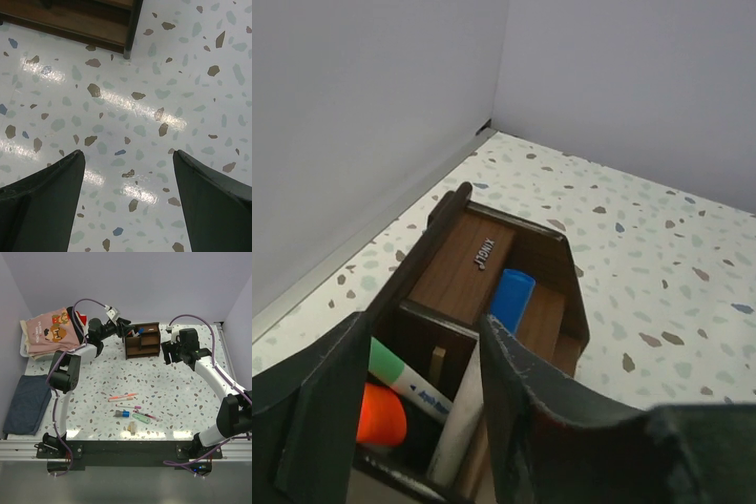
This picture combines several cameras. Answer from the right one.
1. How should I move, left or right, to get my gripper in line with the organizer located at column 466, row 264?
right
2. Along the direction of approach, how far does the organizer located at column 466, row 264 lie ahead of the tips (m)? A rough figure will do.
0.08
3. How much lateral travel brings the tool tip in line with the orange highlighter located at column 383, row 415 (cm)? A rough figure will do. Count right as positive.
-2
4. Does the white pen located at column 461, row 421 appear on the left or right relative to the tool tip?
right
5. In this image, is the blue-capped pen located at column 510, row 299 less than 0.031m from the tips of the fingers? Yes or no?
no
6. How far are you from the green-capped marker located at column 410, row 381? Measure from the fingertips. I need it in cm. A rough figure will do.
6
